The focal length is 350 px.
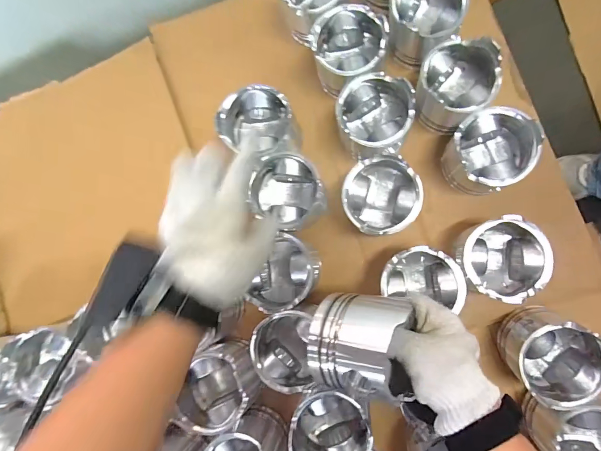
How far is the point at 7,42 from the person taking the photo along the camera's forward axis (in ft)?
5.76

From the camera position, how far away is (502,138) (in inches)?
16.53

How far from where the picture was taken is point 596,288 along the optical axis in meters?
0.41

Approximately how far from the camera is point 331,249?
48.3 centimetres

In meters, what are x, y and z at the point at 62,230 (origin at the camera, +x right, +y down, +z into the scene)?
(-0.397, 0.008, 0.629)

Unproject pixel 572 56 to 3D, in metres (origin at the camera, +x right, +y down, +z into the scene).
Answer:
(0.712, -0.442, 0.845)

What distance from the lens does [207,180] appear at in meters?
0.34

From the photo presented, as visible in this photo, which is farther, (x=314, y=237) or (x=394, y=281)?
(x=314, y=237)

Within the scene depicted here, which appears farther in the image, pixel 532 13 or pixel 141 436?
pixel 532 13

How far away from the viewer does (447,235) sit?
0.46 m

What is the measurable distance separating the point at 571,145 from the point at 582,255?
664mm

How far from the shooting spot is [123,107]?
0.65 metres

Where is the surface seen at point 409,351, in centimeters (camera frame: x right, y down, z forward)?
(9.9, 11.3, 30.5)

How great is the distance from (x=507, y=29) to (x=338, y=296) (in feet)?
3.45

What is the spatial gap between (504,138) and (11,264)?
739mm

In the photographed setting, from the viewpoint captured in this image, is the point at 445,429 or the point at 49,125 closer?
the point at 445,429

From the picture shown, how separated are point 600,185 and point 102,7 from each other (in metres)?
2.17

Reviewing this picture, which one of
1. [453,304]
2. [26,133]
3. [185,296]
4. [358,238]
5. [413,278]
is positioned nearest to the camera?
[185,296]

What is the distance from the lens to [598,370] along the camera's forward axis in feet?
1.14

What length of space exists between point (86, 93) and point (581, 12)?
1156 millimetres

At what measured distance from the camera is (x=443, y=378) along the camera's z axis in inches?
11.48

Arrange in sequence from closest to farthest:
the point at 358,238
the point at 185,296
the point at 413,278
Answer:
1. the point at 185,296
2. the point at 413,278
3. the point at 358,238

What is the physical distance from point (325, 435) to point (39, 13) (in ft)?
7.18
